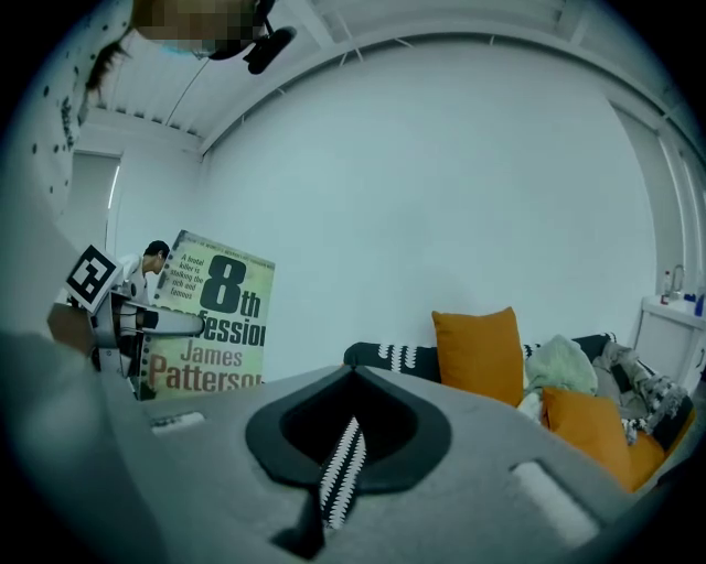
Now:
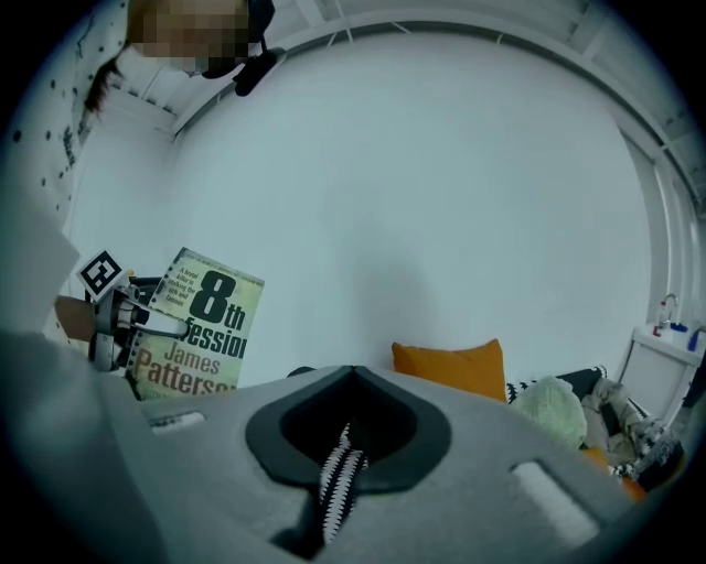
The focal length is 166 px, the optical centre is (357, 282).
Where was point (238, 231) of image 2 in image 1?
[293, 238]
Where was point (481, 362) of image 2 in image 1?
[501, 326]
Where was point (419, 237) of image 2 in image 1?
[445, 233]
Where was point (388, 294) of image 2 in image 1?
[424, 278]
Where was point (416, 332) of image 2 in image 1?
[448, 306]
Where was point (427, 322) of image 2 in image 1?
[456, 297]
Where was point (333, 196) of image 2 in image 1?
[375, 206]
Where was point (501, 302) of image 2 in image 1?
[513, 278]
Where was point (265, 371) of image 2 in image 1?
[320, 354]
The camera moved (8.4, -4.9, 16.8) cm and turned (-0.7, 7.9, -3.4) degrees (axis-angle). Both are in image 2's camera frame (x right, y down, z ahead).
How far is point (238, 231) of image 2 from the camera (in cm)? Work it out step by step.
Same point in image 1: (293, 238)
Lens distortion: too large to triangulate
Estimated depth ≈ 66.0 cm
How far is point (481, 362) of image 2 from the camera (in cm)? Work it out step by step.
Same point in image 1: (501, 326)
Lens distortion: too large to triangulate
Estimated depth ≈ 36.5 cm
